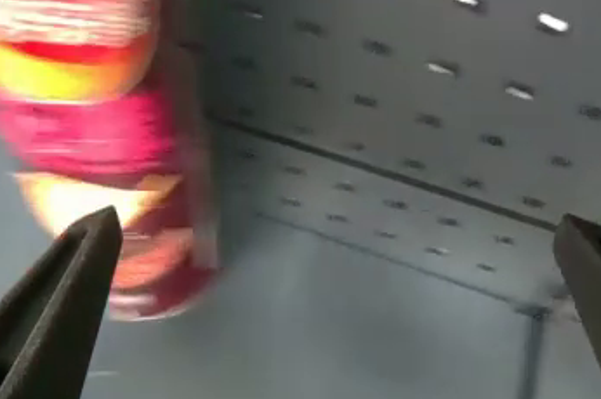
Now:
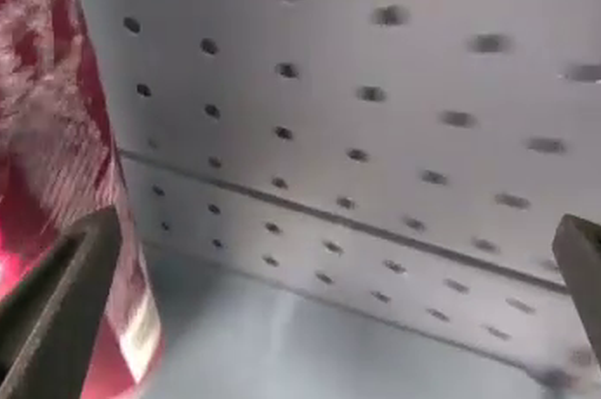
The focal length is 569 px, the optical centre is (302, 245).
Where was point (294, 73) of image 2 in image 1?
[319, 31]
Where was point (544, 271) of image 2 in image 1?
[525, 208]
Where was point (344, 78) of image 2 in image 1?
[358, 34]
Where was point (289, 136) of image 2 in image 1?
[312, 85]
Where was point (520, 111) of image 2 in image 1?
[498, 61]
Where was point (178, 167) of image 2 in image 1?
[216, 116]
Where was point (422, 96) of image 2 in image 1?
[421, 49]
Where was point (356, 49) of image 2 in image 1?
[369, 10]
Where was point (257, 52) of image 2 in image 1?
[289, 13]
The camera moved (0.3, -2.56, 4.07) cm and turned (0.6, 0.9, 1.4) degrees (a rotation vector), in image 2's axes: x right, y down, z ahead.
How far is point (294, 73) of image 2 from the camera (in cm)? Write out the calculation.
Same point in image 1: (319, 31)
Lens distortion: small
Without the rotation = (319, 31) rotated by (-0.6, -0.9, -1.4) degrees = (305, 38)
Disparity in y = 38 - 73 = -35 px
Pixels from centre = 38 - 245 = -207 px
Depth = (focal length × move down - pixels from centre × move ahead) / disparity = (569 × (-2.56) - (-207) × 4.07) / (-35) = (-1456.64 - (-842.49)) / (-35) = -614.15 / (-35) = 17.5 cm
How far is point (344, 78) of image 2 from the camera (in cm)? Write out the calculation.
Same point in image 1: (358, 34)
Lens distortion: small
Without the rotation = (358, 34) rotated by (-0.6, -0.9, -1.4) degrees = (344, 40)
Disparity in y = 40 - 78 = -38 px
Pixels from centre = 40 - 245 = -205 px
Depth = (focal length × move down - pixels from centre × move ahead) / disparity = (569 × (-2.56) - (-205) × 4.07) / (-38) = (-1456.64 - (-834.35)) / (-38) = -622.29 / (-38) = 16.4 cm
